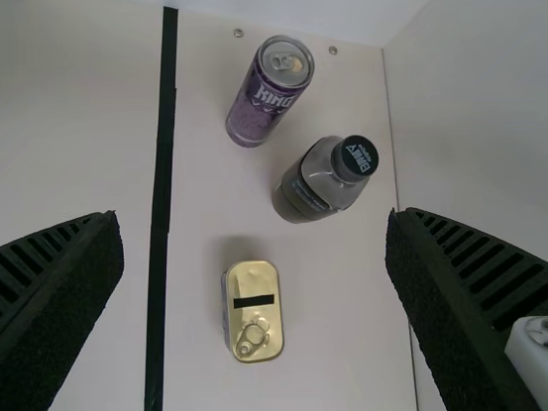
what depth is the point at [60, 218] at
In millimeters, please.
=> ~406 mm
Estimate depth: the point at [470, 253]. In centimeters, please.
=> ~8.9 cm
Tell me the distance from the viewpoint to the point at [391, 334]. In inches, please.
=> ~19.2 in
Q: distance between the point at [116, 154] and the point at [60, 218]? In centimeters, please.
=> ~8.8 cm
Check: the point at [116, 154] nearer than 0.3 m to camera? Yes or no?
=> No
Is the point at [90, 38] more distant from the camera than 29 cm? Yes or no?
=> Yes
